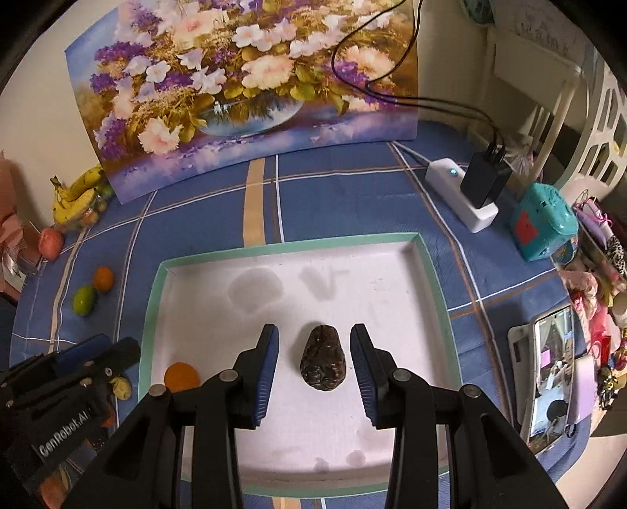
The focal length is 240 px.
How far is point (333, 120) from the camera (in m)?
0.331
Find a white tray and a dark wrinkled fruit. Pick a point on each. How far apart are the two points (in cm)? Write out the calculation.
White tray: at (316, 444), depth ≈ 16.7 cm
Dark wrinkled fruit: at (323, 363), depth ≈ 17.4 cm
Gap in the image plane ≈ 7.9 cm
Depth gap = 17.4 - 16.7 = 0.7 cm
Distance = √(gap in the image plane² + depth gap²) = √(7.9² + 0.7²) = 7.9 cm
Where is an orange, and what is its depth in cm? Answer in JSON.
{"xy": [181, 377], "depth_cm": 17.7}
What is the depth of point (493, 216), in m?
0.247
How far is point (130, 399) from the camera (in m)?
0.189
